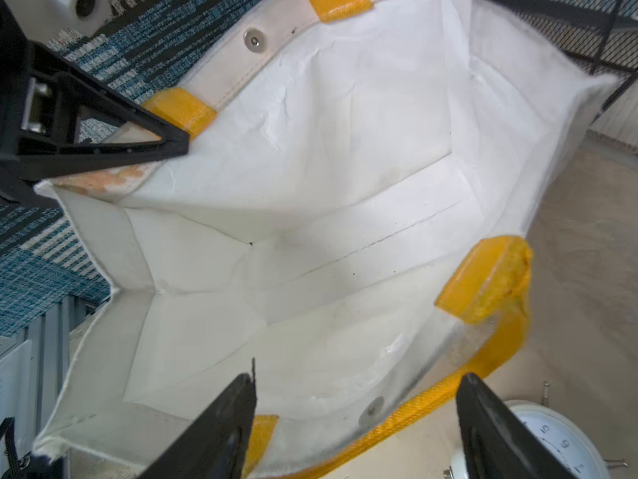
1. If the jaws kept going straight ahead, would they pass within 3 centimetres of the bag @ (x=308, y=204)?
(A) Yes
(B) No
B
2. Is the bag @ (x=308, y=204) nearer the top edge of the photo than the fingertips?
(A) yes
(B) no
A
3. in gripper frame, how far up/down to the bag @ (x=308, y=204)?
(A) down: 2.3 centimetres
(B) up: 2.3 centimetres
A
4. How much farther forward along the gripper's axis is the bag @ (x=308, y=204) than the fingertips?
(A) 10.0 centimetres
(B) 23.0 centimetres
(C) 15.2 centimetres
B
